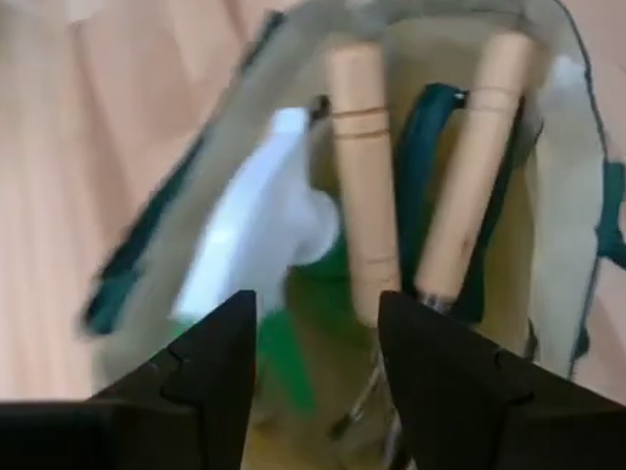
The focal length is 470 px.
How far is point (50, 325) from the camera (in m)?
0.32
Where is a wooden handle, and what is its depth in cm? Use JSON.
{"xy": [355, 59], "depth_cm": 15.1}
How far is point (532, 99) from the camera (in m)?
0.14
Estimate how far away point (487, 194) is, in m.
0.16
